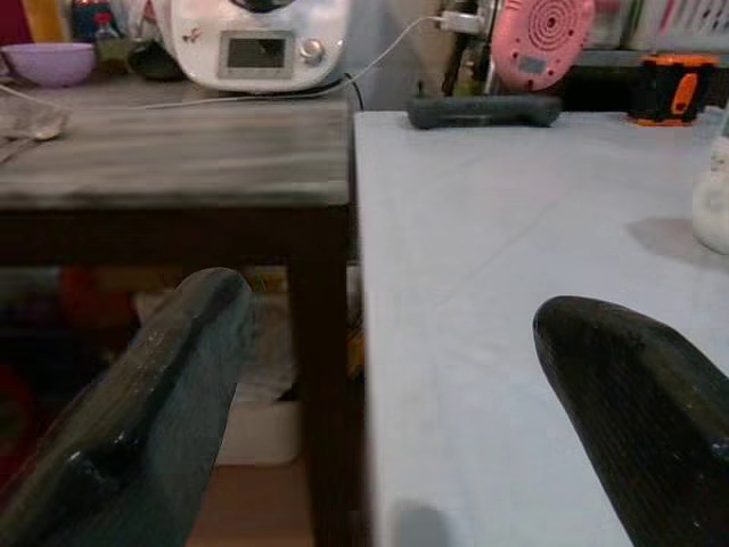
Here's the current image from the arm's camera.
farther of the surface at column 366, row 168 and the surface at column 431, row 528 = surface at column 366, row 168
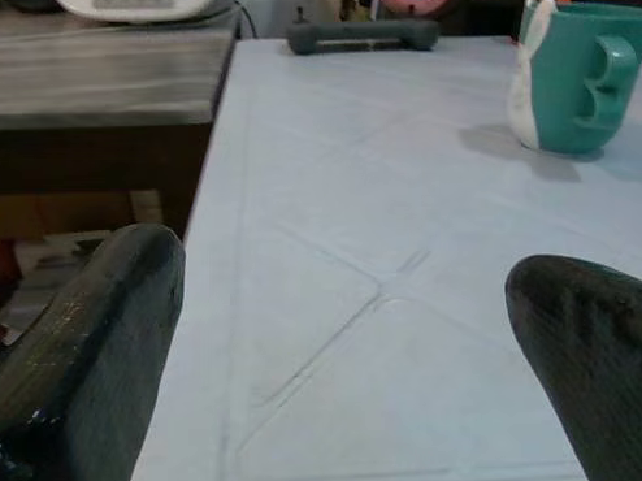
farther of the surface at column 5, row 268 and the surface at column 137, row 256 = surface at column 5, row 268
